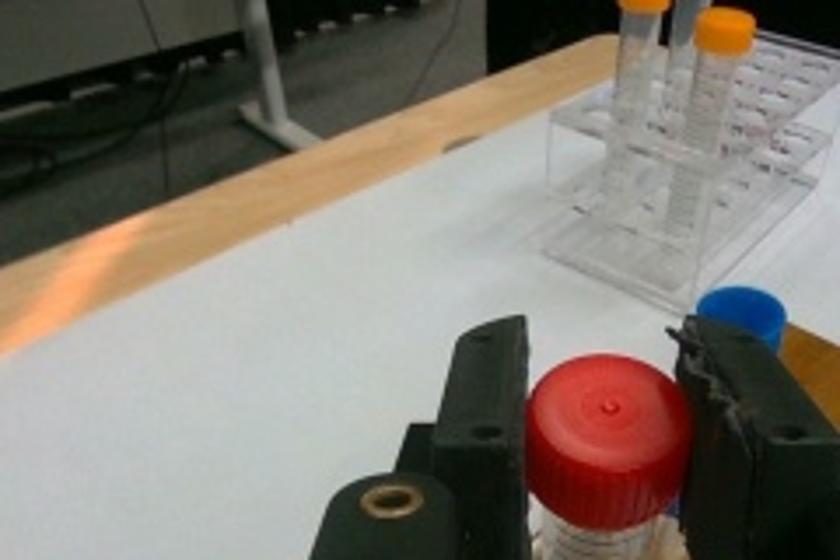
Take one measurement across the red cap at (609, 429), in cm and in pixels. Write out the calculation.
Real size ≈ 2.1 cm
Endpoints: (609, 355), (609, 530)
Apparent size = 530 - 355 = 175 px
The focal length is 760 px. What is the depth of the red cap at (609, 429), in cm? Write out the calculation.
Distance = focal length × real size / apparent size = 760 × 2.1 / 175 = 9.1 cm
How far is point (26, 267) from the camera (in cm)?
38.7
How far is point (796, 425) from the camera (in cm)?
7.5
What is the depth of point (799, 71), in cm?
37.1
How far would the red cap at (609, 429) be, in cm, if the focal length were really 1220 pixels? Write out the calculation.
Distance = focal length × real size / apparent size = 1220 × 2.1 / 175 = 14.6 cm
